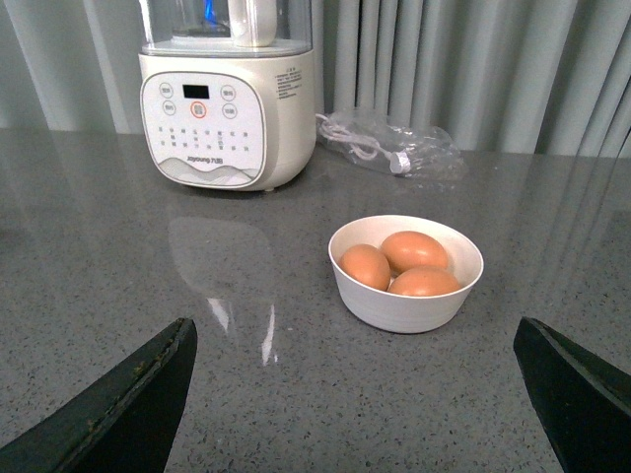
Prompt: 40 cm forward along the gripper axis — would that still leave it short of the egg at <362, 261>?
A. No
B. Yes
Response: A

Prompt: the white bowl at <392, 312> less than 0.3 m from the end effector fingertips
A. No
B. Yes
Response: B

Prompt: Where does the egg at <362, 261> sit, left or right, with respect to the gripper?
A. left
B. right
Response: B

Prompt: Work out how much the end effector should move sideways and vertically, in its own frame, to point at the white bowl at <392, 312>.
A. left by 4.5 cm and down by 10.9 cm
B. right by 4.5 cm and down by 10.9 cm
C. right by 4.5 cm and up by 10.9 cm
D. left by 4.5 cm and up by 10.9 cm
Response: B

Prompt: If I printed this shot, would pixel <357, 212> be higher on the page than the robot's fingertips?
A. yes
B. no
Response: A

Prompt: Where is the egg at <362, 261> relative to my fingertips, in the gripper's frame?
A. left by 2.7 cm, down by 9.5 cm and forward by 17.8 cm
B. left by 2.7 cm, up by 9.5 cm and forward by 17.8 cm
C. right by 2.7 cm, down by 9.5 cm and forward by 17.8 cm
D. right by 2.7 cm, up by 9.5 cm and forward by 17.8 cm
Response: C

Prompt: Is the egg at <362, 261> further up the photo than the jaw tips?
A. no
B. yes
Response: B

